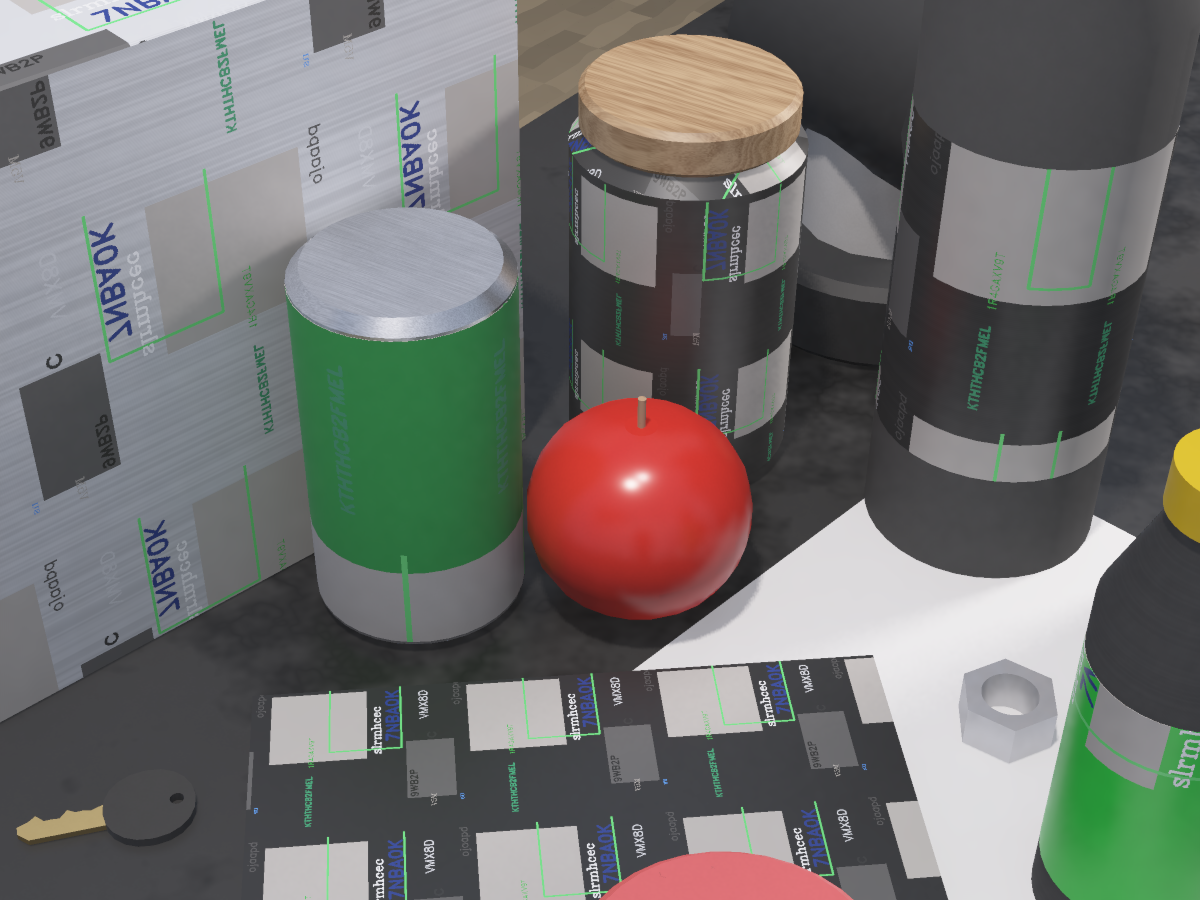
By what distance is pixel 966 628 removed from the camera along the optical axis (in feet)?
1.947

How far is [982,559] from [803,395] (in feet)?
0.368

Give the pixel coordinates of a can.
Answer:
(410, 421)

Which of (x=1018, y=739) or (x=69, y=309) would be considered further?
(x=1018, y=739)

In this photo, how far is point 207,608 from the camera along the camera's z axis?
0.598 metres

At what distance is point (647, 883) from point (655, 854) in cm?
15.2

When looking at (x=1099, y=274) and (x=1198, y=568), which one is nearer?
(x=1198, y=568)

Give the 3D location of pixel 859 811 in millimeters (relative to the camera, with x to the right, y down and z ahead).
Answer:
(71, 98, 516)

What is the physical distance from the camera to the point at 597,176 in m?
0.580

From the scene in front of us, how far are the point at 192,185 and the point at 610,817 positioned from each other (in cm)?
20.6

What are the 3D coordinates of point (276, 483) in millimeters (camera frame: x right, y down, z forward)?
(-101, 10, 593)

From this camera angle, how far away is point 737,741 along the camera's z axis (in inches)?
21.11

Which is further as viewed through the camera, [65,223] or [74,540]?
[74,540]

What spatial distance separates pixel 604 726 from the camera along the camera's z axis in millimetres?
540

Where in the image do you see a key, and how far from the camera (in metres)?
[127, 812], 0.530 metres

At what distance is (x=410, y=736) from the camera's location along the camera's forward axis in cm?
53.7

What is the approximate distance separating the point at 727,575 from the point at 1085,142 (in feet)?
0.544

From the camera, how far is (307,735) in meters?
0.537

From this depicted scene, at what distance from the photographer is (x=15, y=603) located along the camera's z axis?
542 mm
